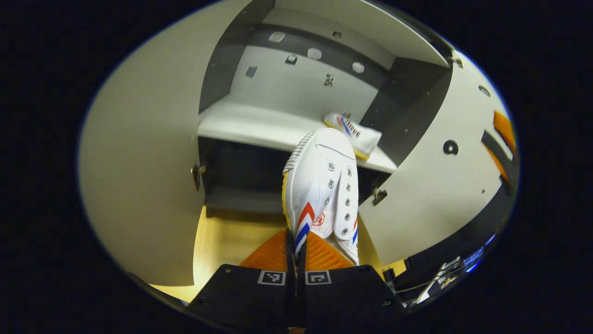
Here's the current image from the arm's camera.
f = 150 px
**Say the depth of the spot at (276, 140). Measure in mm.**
295 mm

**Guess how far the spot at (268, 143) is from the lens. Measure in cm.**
29.1 cm

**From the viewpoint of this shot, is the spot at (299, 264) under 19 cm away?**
Yes

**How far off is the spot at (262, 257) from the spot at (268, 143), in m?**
0.246 m

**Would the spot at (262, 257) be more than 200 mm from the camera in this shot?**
No

